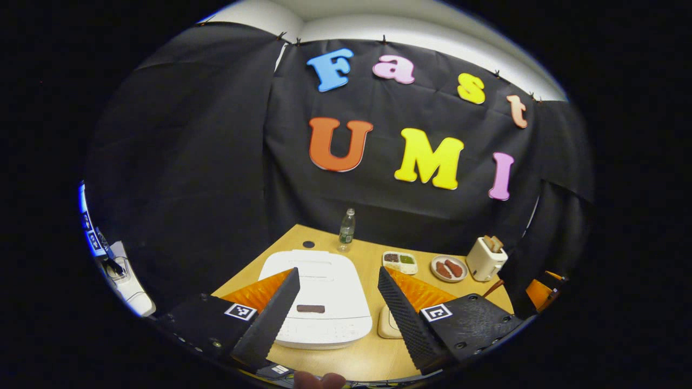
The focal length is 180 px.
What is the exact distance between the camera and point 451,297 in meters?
0.08

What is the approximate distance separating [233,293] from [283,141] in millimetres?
867

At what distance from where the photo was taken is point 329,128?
2.554 ft

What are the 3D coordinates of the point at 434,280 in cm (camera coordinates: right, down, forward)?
(33.6, 35.9, 51.5)

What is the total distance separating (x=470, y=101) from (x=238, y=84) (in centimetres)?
115.1

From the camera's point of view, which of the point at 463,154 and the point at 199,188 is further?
the point at 463,154

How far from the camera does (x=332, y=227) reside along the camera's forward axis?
885mm

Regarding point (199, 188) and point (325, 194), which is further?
point (325, 194)

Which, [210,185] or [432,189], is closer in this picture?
[210,185]

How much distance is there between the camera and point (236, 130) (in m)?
0.62

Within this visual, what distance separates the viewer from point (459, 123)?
25.41 inches

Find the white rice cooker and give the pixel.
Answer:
[319,292]

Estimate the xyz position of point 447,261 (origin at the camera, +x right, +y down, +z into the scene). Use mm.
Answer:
(453, 328, 617)

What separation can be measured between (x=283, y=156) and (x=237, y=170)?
252 mm

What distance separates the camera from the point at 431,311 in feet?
0.21

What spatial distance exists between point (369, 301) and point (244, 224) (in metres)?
0.72

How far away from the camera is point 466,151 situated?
673mm

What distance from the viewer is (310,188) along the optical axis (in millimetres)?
862
